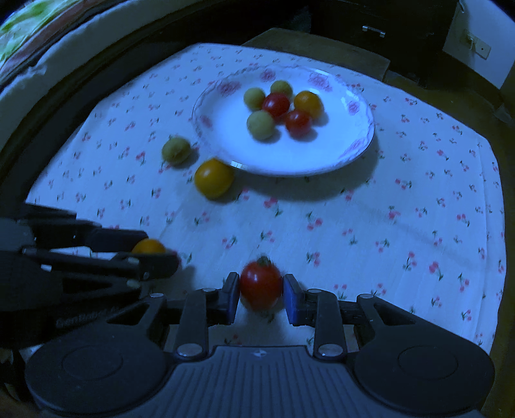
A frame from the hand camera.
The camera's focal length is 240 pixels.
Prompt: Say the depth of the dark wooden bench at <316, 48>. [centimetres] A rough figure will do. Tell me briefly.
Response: It's 37 cm away.

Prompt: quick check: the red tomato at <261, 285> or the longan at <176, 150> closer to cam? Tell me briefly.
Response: The red tomato is nearer the lens.

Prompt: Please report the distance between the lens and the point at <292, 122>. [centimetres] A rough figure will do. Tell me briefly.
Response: About 22 cm.

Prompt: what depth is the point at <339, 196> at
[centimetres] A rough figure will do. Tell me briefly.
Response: 21 cm or so.

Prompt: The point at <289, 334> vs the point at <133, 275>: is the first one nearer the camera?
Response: no

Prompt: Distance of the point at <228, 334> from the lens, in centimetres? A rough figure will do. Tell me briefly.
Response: Roughly 17 cm.

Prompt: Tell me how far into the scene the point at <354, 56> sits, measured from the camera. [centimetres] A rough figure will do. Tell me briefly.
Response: 36 cm from the camera.

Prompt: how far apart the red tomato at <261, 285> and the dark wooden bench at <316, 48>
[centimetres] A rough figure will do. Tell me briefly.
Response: My estimate is 46 cm.

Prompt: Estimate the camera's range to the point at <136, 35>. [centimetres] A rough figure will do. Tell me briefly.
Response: Approximately 29 cm.

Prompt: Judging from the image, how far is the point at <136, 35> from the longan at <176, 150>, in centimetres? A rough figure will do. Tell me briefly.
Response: Around 32 cm.

